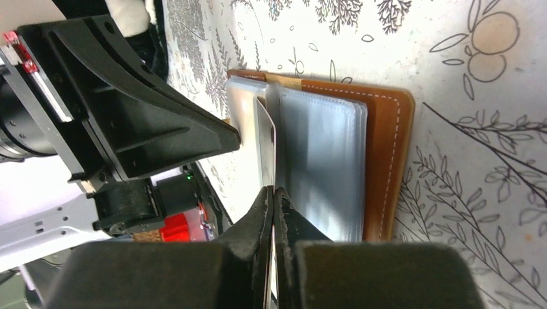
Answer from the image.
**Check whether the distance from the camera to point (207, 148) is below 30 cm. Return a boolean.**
true

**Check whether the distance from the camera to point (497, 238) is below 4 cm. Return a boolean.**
false

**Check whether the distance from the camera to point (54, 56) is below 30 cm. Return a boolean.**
true

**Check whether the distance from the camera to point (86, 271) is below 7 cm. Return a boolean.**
true

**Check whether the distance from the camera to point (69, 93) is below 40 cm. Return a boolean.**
true

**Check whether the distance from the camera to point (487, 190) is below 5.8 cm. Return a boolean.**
false

